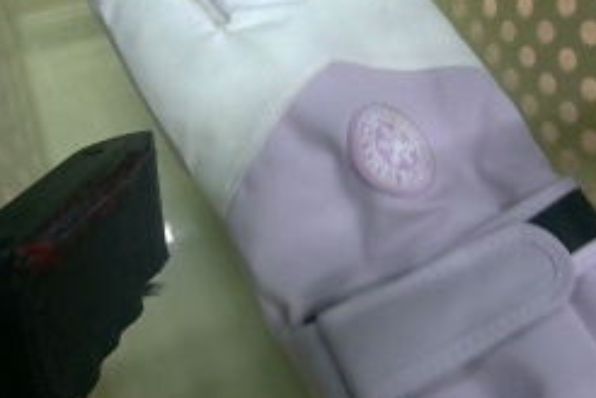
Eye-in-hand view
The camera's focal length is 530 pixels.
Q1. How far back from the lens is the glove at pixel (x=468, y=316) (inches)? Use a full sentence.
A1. The glove at pixel (x=468, y=316) has a depth from the camera of 5.3 in.

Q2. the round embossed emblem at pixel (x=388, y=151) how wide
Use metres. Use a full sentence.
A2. The width across the round embossed emblem at pixel (x=388, y=151) works out to 0.029 m.

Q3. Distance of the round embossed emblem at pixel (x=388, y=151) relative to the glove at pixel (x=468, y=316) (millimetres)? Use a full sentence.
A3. The distance of the glove at pixel (x=468, y=316) from the round embossed emblem at pixel (x=388, y=151) is about 49 mm.

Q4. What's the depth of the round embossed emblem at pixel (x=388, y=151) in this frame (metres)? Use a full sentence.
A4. From where the picture was taken, the round embossed emblem at pixel (x=388, y=151) is about 0.152 m away.

